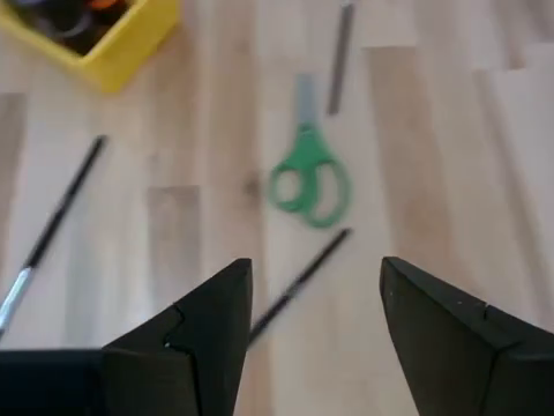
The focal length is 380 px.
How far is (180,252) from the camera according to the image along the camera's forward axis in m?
0.254

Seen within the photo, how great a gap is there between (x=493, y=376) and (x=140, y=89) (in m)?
0.300

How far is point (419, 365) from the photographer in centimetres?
8.2

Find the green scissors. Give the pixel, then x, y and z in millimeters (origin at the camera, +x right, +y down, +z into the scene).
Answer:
(309, 186), at (24, -15, 268)

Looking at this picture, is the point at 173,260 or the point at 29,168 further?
the point at 29,168

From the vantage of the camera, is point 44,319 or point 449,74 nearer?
point 44,319

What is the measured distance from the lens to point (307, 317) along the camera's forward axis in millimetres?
241

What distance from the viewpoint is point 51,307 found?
0.798 feet

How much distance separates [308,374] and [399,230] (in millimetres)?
114

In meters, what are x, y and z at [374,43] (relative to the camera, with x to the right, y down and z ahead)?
(0.081, -0.137, 0.308)

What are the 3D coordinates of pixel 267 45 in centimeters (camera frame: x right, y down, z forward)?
(-0.8, -13.3, 30.7)

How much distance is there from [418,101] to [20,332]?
0.323m

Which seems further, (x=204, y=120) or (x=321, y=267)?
(x=204, y=120)

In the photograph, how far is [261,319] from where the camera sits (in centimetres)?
24.0

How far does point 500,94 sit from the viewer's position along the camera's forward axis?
294 millimetres

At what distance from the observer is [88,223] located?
26.1 centimetres

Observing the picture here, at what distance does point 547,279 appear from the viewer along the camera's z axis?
24.8 cm

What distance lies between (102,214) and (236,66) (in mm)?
152
